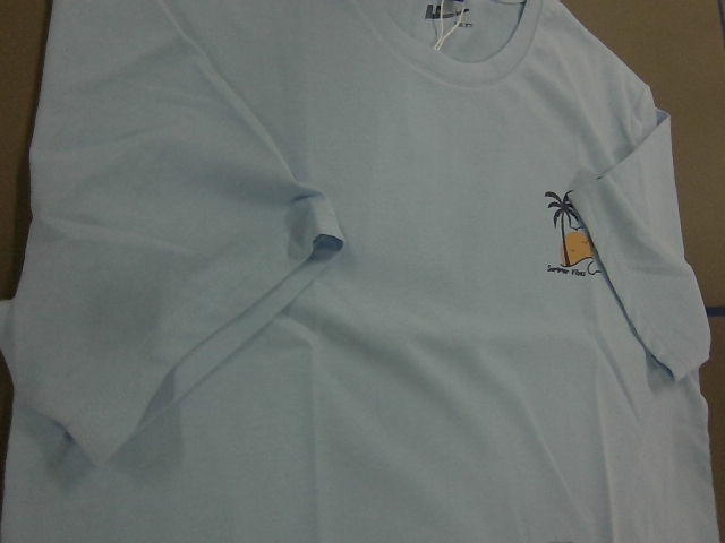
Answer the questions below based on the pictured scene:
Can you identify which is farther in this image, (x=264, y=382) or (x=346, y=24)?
(x=346, y=24)

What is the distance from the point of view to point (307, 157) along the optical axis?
0.988ft

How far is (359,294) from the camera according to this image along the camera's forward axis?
0.30 meters

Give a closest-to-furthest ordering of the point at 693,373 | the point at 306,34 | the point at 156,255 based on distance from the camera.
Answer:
the point at 156,255, the point at 306,34, the point at 693,373

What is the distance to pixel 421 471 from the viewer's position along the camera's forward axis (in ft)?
1.00

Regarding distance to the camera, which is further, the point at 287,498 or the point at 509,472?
the point at 509,472

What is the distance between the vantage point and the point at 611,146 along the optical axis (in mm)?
449

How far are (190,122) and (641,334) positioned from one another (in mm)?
372

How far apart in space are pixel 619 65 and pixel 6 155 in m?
0.48

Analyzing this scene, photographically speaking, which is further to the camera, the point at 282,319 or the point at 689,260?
the point at 689,260

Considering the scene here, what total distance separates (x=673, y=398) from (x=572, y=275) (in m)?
0.15

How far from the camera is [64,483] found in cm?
21.9

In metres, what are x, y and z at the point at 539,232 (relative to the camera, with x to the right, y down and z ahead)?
(0.130, -0.031, 0.389)

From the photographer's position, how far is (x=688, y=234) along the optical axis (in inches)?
19.34

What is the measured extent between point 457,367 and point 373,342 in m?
0.06

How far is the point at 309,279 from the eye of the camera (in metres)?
0.29

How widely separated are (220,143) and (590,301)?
0.30m

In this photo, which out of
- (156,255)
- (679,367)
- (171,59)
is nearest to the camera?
(156,255)

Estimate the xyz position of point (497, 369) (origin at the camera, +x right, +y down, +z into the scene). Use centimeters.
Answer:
(8.9, 6.2, 34.7)

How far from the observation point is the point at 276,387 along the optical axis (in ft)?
0.89

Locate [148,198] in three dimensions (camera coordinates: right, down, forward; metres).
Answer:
(-0.103, -0.037, 0.253)

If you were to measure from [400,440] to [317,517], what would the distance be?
62mm

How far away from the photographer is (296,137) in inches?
11.79
